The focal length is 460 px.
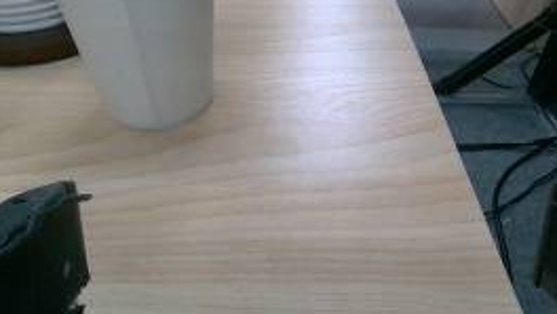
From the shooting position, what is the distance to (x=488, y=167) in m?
1.16

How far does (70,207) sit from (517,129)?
1.38 metres

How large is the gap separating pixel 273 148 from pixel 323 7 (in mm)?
152

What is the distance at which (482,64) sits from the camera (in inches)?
52.62

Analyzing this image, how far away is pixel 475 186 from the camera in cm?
111.2

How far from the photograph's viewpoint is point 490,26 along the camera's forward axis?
5.837 feet

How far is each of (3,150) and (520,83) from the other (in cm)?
153.7

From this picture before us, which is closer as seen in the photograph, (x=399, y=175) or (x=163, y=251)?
(x=163, y=251)

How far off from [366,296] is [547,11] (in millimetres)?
1344

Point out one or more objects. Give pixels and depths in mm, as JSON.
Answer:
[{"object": "single cup", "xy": [131, 13], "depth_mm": 166}]

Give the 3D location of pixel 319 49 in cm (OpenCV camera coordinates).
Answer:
(2.4, -6.2, 26.6)

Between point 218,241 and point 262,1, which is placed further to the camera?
point 262,1

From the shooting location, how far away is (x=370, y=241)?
0.16m

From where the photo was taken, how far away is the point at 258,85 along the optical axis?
0.776 feet

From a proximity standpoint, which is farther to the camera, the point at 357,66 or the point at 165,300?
the point at 357,66

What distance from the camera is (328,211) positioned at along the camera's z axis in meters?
0.17

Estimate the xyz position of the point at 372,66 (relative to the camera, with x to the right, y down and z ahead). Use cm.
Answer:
(5.1, -4.9, 25.1)

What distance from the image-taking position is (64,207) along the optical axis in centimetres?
8.3
